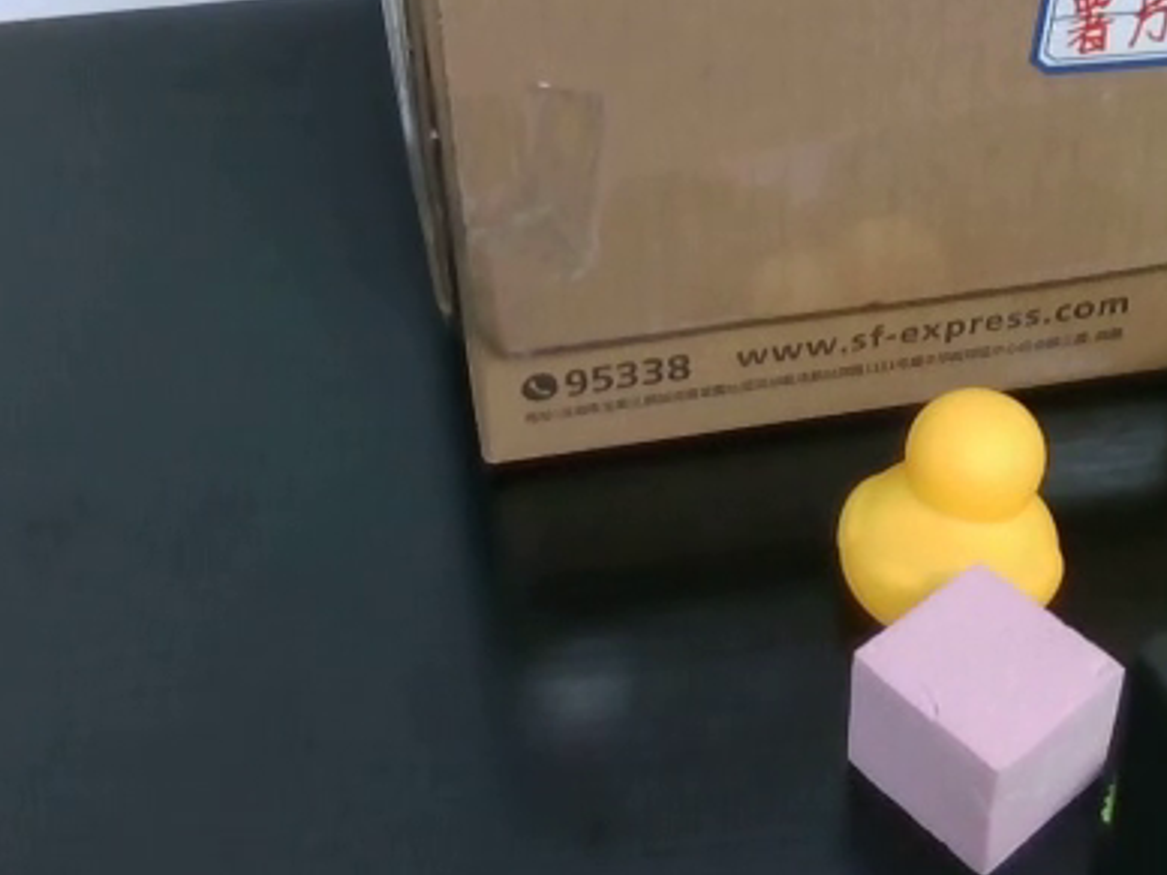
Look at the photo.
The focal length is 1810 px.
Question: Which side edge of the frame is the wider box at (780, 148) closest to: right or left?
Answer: Right.

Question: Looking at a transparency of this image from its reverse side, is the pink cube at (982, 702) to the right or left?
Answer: Left.

